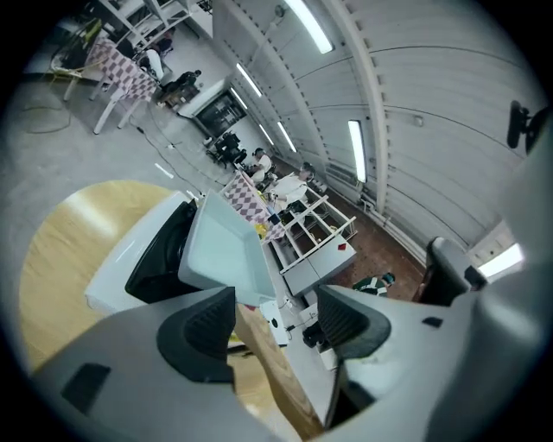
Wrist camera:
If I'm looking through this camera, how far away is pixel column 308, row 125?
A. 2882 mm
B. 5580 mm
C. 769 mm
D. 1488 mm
A
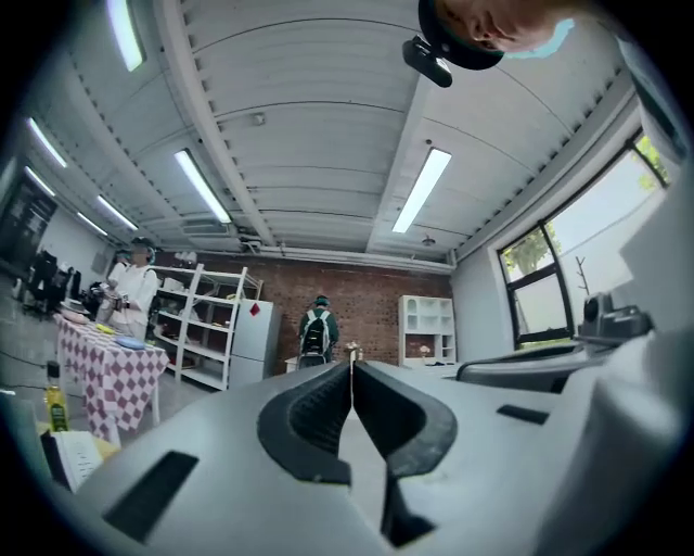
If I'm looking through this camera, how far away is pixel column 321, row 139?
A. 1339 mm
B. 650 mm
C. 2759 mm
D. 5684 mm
A
